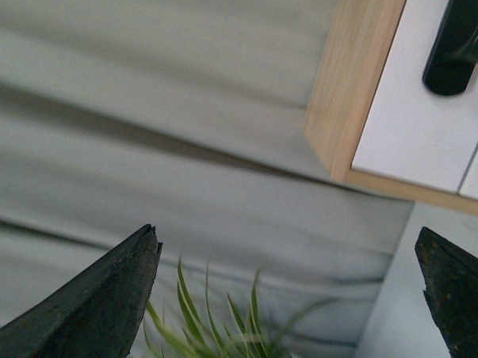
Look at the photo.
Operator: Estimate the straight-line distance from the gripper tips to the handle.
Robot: Approx. 169 millimeters.
